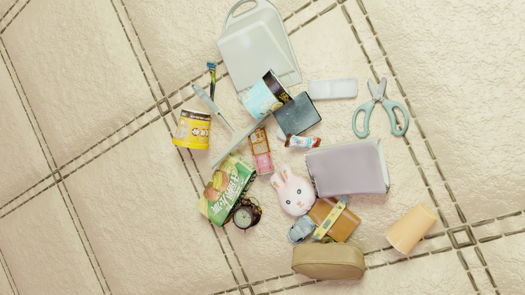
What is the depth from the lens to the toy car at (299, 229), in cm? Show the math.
Edges: (289, 240), (312, 219)
Physical size parallel to the image plane ≈ 9.2 cm
Apparent size = sqrt((312 - 289)^2 + (240 - 219)^2) = 31 px
Focal length ≈ 380 px
Depth = focal length * physical size / apparent size = 380 * 9.2 / 31 = 112.8 cm
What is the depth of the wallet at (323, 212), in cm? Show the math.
Edges: (314, 204), (351, 233)
Physical size parallel to the image plane ≈ 13.8 cm
Apparent size = sqrt((351 - 314)^2 + (233 - 204)^2) = 47 px
Depth = focal length * physical size / apparent size = 380 * 13.8 / 47 = 111.6 cm
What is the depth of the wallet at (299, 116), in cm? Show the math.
Edges: (279, 126), (313, 104)
Physical size parallel to the image plane ≈ 11.5 cm
Apparent size = sqrt((313 - 279)^2 + (126 - 104)^2) = 40 px
Depth = focal length * physical size / apparent size = 380 * 11.5 / 40 = 109.2 cm
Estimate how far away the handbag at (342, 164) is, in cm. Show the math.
Edges: (310, 177), (386, 164)
Physical size parallel to the image plane ≈ 20.7 cm
Apparent size = sqrt((386 - 310)^2 + (177 - 164)^2) = 77 px
Depth = focal length * physical size / apparent size = 380 * 20.7 / 77 = 102.2 cm
